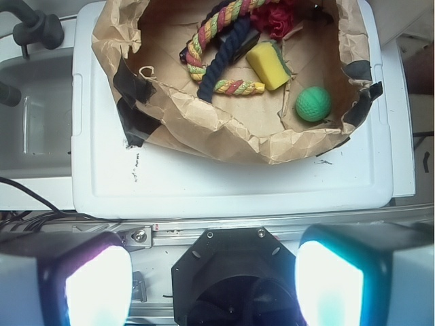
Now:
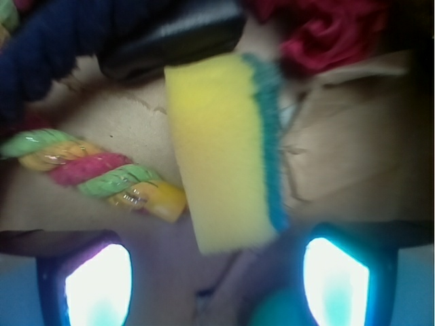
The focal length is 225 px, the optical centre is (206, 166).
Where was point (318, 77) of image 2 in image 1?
[282, 39]
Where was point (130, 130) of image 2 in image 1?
[238, 75]
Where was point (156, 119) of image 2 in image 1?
[244, 70]
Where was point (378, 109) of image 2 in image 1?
[304, 40]
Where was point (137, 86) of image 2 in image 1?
[235, 63]
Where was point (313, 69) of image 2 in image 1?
[280, 38]
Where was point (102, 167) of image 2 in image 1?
[238, 84]
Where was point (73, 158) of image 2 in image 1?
[231, 83]
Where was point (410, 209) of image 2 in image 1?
[330, 62]
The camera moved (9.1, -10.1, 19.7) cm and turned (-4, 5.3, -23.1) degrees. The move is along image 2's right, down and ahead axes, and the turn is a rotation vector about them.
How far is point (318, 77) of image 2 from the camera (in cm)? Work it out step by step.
In image 1: (282, 39)
Lens distortion: too large to triangulate
Depth by eye ≈ 7.6 cm
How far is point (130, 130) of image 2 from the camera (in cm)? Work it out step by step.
In image 1: (238, 75)
Lens distortion: small
Without the rotation = (238, 75) rotated by (4, -5.3, 23.1) degrees = (255, 74)
Parallax in x = 255 - 130 = 125 px
Pixels from centre = 255 - 206 = 49 px
Depth = (focal length · move right - pixels from centre · move ahead) / parallax = (225 · 9.1 - 49 · 19.7) / 125 = (2047.5 - 965.3) / 125 = 1082.2 / 125 = 8.7 cm
